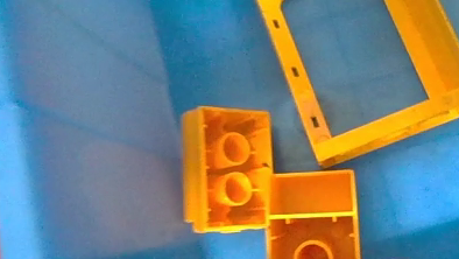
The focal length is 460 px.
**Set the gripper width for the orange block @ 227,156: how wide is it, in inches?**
1.4

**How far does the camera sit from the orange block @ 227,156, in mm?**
180

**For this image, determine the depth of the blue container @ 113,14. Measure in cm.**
18.0

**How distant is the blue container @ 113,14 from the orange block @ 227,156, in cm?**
7.2

